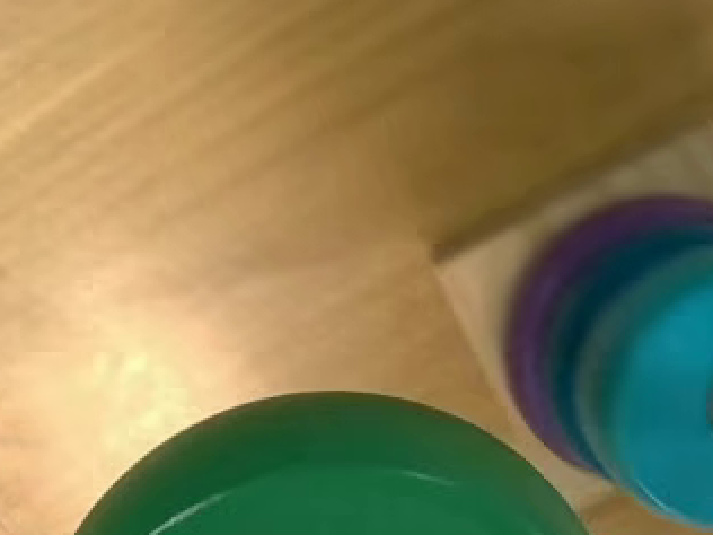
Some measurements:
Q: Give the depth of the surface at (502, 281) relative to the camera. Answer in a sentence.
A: The surface at (502, 281) appears at a camera distance of 9.4 in.
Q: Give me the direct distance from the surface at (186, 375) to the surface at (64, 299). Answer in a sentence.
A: The surface at (186, 375) and the surface at (64, 299) are 1.6 in apart.
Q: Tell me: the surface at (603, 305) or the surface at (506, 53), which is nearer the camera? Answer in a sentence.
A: Comparing the surface at (603, 305) and the surface at (506, 53), the smaller distance from the camera belongs to the surface at (603, 305).
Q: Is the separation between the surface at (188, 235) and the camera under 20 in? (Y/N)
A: Y
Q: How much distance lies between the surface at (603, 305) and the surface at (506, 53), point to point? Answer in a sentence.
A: The distance of the surface at (603, 305) from the surface at (506, 53) is about 3.3 in.
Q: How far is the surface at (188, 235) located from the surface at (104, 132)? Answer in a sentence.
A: The surface at (188, 235) and the surface at (104, 132) sit about 1.4 in from each other.
